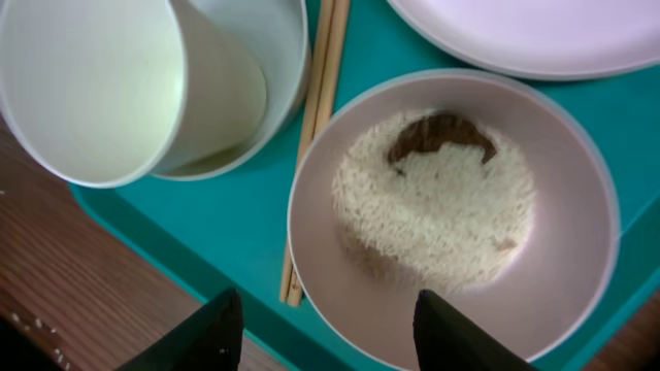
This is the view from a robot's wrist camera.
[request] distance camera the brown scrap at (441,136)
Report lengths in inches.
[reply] about 5.8 inches
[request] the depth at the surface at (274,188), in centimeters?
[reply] about 18.9 centimeters
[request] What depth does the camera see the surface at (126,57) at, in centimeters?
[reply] about 10.2 centimeters
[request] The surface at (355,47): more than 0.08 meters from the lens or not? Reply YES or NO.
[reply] YES
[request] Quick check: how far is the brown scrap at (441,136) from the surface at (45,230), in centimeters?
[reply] about 26.9 centimeters
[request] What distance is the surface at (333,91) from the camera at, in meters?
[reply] about 0.171 meters
